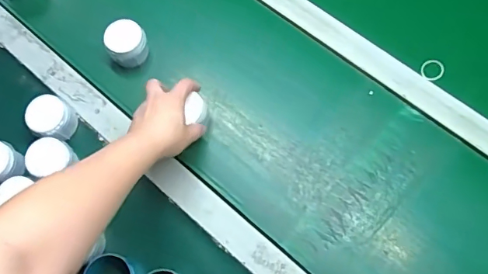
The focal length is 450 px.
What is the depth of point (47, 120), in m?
0.683
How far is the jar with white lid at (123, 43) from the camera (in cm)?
73.9
